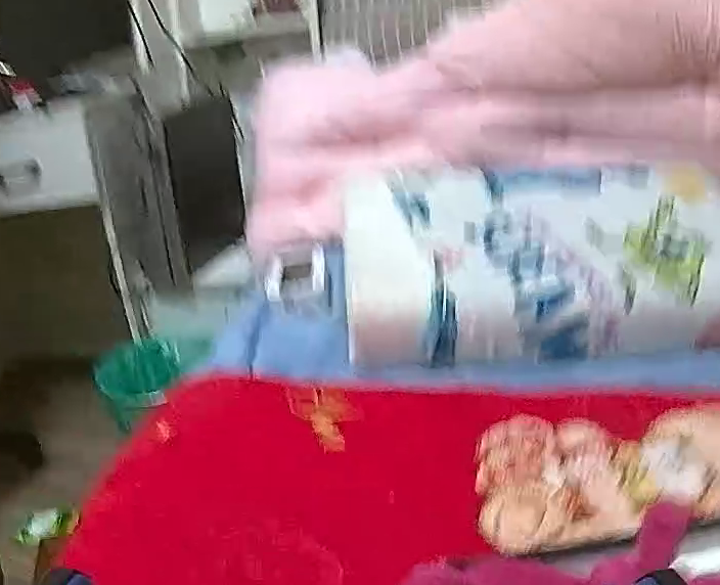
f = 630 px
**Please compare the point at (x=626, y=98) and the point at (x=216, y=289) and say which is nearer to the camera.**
the point at (x=626, y=98)

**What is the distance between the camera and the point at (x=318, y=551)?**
0.438 meters

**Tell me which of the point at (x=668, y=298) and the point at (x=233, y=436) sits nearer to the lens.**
the point at (x=233, y=436)

